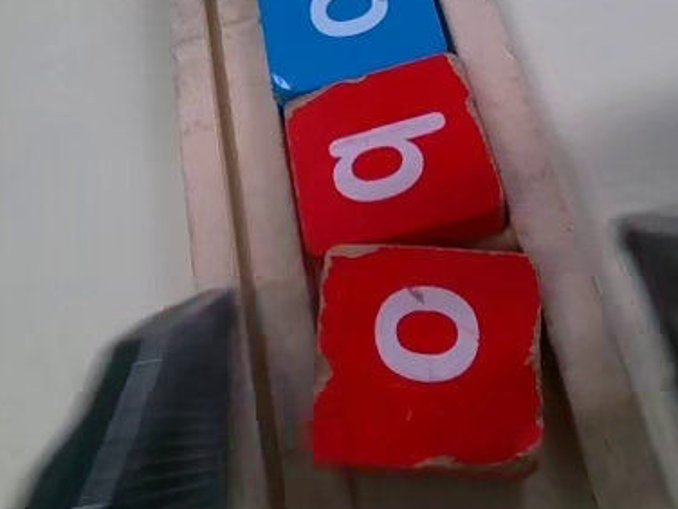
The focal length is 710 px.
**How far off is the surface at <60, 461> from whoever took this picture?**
7.0 cm

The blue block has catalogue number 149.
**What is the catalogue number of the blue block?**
149

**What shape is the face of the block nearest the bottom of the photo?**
Roughly square

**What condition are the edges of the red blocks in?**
Chipped and worn, with bare material showing

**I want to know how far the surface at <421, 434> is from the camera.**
8.7 cm

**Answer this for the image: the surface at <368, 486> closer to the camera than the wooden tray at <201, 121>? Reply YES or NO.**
YES

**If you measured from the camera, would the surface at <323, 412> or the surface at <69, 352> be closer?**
the surface at <323, 412>

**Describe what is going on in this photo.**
Two red blocks and a blue one sit in a row inside a pale wooden tray, each with a white letter or symbol on top. Blurry dark shapes, probably gripper fingers, reach in from the left and right. The surface around the tray is pale and plain.

